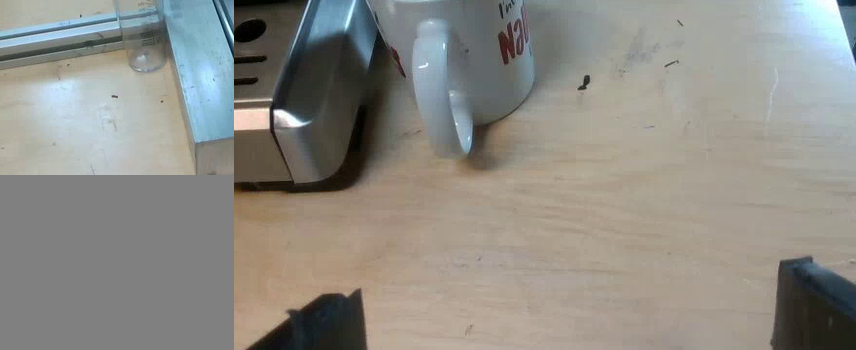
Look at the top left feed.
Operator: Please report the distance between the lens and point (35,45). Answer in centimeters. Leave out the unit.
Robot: 50.1
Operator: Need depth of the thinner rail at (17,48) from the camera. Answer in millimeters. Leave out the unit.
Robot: 502
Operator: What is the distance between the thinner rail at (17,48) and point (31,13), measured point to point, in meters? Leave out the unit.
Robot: 0.100
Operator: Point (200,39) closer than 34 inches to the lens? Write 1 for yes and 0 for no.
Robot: 1
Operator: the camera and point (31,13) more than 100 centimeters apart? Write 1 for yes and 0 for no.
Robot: 0
